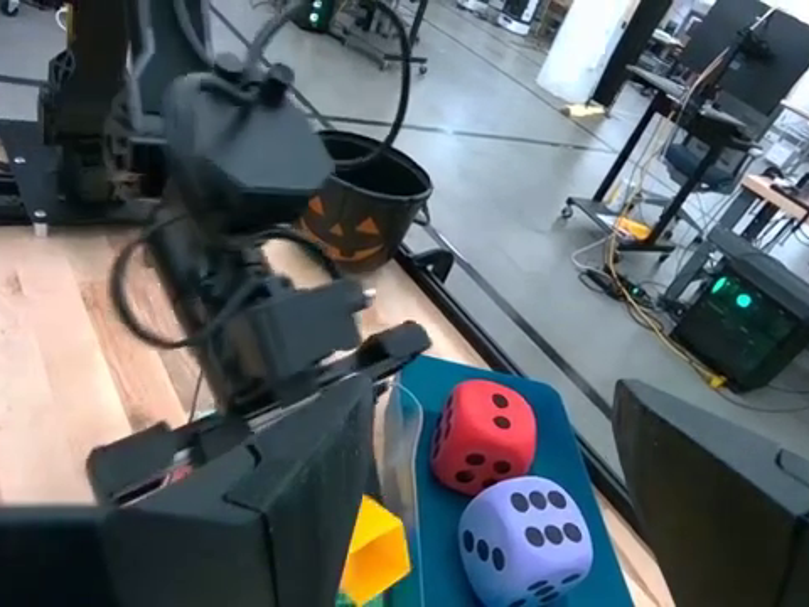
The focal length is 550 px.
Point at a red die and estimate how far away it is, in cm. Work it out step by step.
Position in the image: (486, 427)
Edges: (467, 492), (503, 387)
Apparent size = sqrt((503 - 467)**2 + (492 - 387)**2) = 111 px
Actual size ~ 10.5 cm
Distance = focal length * actual size / apparent size = 550 * 10.5 / 111 = 52.0 cm
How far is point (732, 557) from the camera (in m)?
0.069
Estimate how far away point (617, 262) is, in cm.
365.5
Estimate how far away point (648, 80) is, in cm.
329.6
